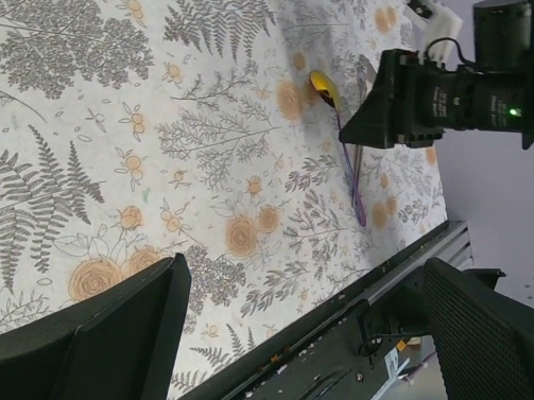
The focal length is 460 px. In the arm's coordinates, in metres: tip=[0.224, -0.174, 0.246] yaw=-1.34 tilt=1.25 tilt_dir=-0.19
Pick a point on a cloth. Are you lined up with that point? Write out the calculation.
Cloth: at (96, 122)
Spot straight below the gripper: (29, 271)
Error right in the picture: about 0.035 m
Error up in the picture: about 0.112 m
Picture right, in the arm's axes = (cos(yaw), sin(yaw)) = (cos(-1.34), sin(-1.34)) = (0.229, -0.973)
Picture up, in the arm's axes = (-sin(yaw), cos(yaw)) = (0.973, 0.229)
Move = error right * picture right + error up * picture up = 0.035 * (0.229, -0.973) + 0.112 * (0.973, 0.229) = (0.117, -0.008) m
New position = tip + move = (0.224, -0.174) + (0.117, -0.008) = (0.341, -0.182) m
Distance to move = sqrt(0.117^2 + (-0.008)^2) = 0.117 m
Lined up (within 0.02 m)? 0.117 >= 0.02, so no
